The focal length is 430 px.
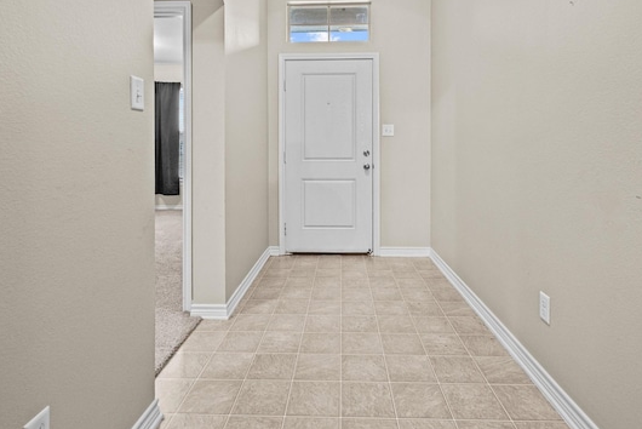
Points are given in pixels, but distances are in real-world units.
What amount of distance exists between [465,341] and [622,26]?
1.59m

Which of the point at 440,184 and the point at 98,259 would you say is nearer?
the point at 98,259

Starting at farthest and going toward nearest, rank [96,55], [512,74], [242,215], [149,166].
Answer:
[242,215] → [512,74] → [149,166] → [96,55]

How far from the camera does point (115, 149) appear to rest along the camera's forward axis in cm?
125

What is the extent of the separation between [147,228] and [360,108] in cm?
300

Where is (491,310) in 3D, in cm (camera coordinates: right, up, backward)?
(95, -54, -238)

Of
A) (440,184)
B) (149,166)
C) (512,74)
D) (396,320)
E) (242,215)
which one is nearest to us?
(149,166)

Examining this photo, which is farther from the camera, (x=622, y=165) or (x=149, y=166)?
(x=149, y=166)

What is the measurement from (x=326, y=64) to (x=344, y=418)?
3325 mm

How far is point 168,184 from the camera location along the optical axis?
788 centimetres

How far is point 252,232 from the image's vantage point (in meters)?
3.44

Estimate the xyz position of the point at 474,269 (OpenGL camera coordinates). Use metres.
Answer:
(0.98, -0.35, -2.72)

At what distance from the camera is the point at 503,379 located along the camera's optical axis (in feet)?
6.03

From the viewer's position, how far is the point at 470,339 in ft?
7.38

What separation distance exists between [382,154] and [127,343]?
3.18 metres

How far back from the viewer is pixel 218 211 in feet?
8.51

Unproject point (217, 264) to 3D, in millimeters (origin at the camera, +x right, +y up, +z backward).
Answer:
(-630, -305, -2605)

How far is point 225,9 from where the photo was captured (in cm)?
256

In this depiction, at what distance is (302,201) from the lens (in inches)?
166

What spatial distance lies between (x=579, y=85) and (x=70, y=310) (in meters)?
1.69

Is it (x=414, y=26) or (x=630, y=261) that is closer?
(x=630, y=261)

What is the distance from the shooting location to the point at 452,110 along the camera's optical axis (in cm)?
324

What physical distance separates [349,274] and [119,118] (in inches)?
101
